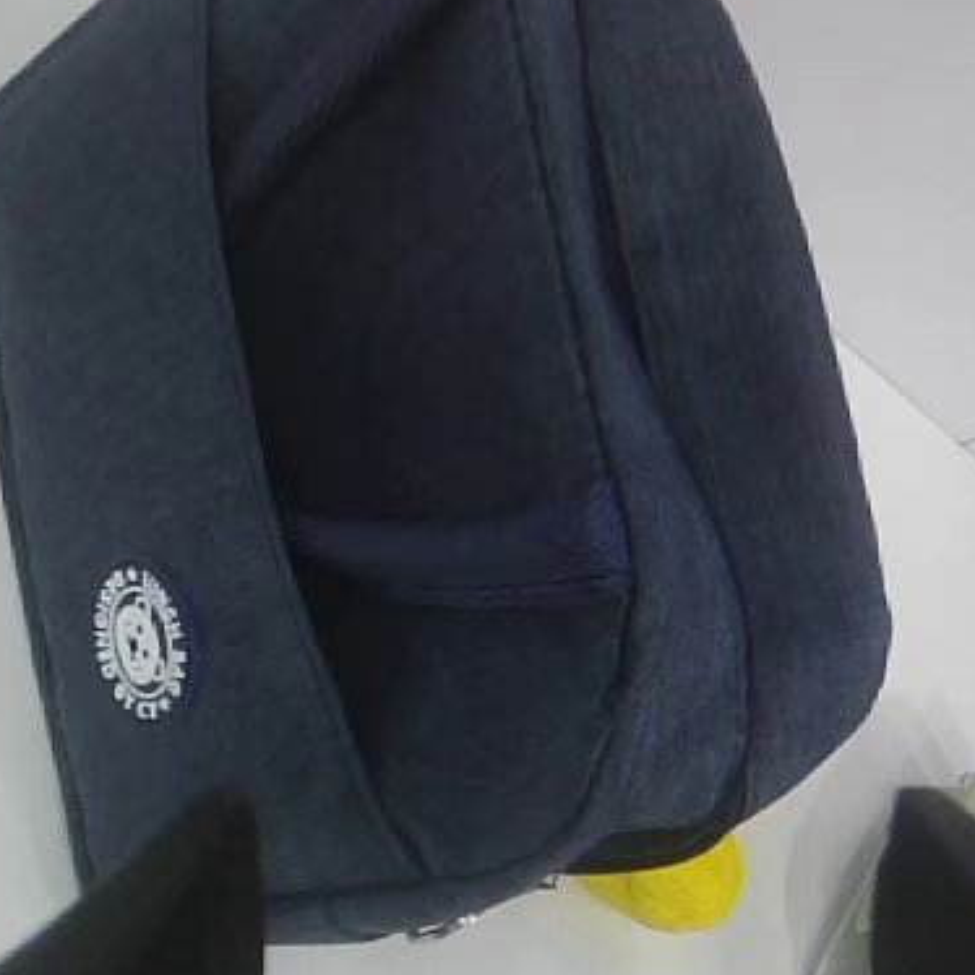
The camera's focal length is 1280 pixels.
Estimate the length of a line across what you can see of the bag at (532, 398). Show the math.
Real size ~ 21.3 cm
Opposite edges: (5, 504), (831, 339)
Apparent size = sqrt((831 - 5)**2 + (504 - 339)**2) = 842 px
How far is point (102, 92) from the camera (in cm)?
29.0
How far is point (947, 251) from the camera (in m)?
0.594
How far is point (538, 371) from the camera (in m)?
0.222
